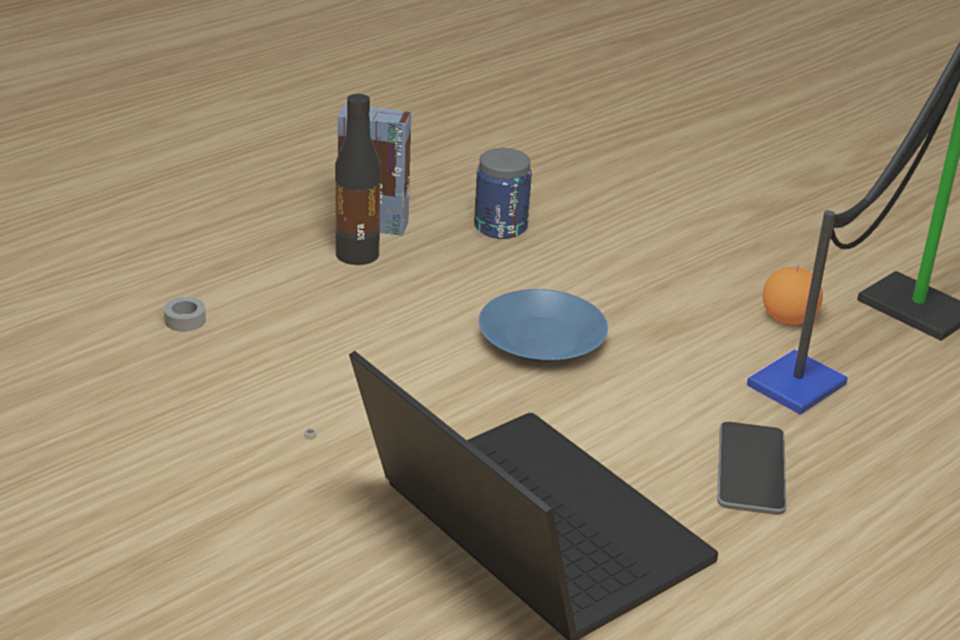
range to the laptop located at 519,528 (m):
1.47
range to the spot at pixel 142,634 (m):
1.51
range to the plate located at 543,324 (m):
2.00
